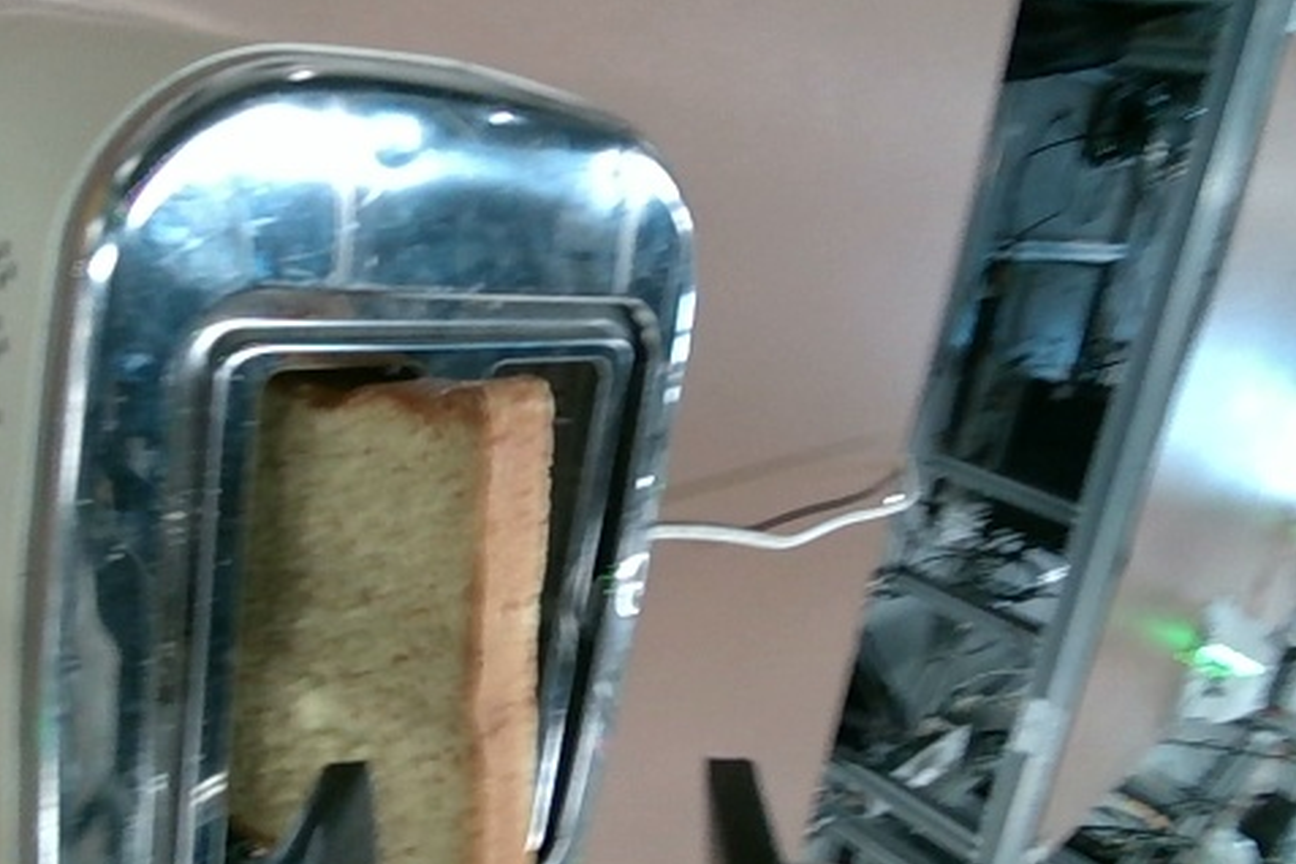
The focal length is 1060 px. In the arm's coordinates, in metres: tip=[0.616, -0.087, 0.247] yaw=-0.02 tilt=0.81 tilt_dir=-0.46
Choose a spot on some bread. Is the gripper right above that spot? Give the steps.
Bread: at (400, 653)
Going straight down, the gripper lands at: (362, 665)
Error right in the picture: about 0.005 m
Error up in the picture: about 0.004 m
Picture right, in the arm's axes = (cos(yaw), sin(yaw)) = (cos(-0.02), sin(-0.02)) = (1.000, -0.020)
Picture up, in the arm's axes = (-sin(yaw), cos(yaw)) = (0.020, 1.000)
Move = error right * picture right + error up * picture up = 0.005 * (1.000, -0.020) + 0.004 * (0.020, 1.000) = (0.005, 0.004) m
Target = tip + move = (0.616, -0.087) + (0.005, 0.004) = (0.621, -0.083) m
Length of the move = sqrt(0.005^2 + 0.004^2) = 0.006 m
Lined up (within 0.02 m)? 0.006 < 0.02, so yes
